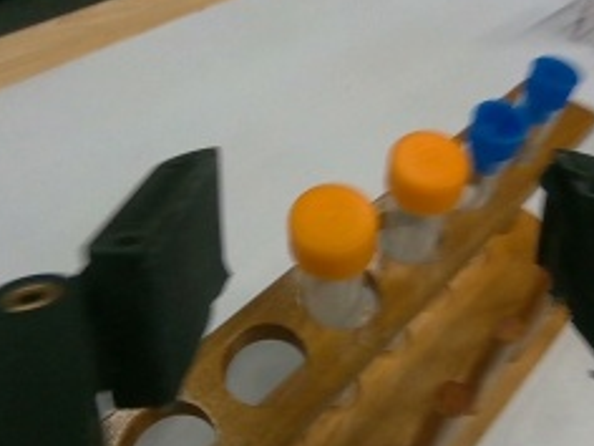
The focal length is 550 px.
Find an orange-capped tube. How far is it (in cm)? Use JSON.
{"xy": [333, 223], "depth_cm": 12.4}
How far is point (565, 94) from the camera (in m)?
0.17
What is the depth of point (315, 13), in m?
0.43
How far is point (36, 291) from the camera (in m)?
0.07
